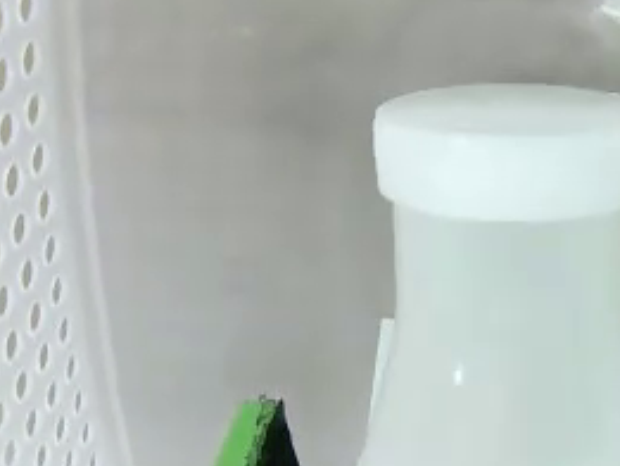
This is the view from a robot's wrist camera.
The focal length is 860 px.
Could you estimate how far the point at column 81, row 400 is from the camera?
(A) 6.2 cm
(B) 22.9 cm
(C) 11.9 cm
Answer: (B) 22.9 cm
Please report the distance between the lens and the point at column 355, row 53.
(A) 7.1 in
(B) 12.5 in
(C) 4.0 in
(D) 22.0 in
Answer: (A) 7.1 in
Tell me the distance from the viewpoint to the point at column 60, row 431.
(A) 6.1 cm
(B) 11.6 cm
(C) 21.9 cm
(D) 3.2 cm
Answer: (C) 21.9 cm
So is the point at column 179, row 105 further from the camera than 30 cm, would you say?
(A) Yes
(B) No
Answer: (B) No
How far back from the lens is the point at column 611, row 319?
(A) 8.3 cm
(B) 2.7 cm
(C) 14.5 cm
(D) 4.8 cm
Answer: (C) 14.5 cm
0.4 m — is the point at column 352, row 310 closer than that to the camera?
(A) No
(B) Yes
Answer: (B) Yes
